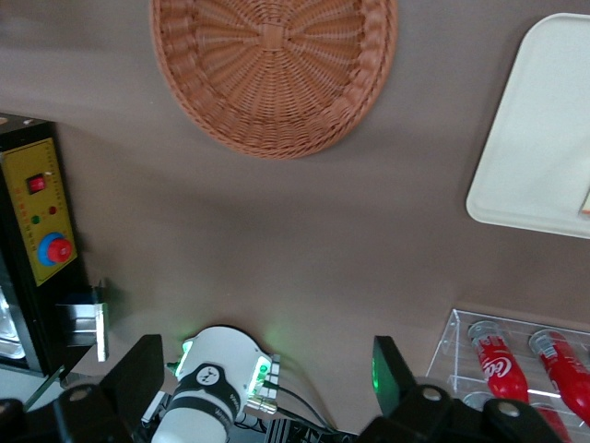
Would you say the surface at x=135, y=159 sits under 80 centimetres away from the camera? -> yes
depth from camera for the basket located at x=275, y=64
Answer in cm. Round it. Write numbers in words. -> forty-seven centimetres
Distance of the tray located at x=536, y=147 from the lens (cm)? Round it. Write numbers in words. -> forty-seven centimetres
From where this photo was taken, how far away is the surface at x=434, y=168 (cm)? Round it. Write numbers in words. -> fifty-one centimetres
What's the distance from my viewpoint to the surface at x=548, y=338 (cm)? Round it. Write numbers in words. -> fifty-eight centimetres
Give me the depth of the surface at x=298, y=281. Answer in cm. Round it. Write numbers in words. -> sixty-four centimetres
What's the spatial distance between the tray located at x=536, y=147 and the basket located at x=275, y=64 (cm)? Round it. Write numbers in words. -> thirty-six centimetres
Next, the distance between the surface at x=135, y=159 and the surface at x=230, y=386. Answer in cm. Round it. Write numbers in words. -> forty-two centimetres
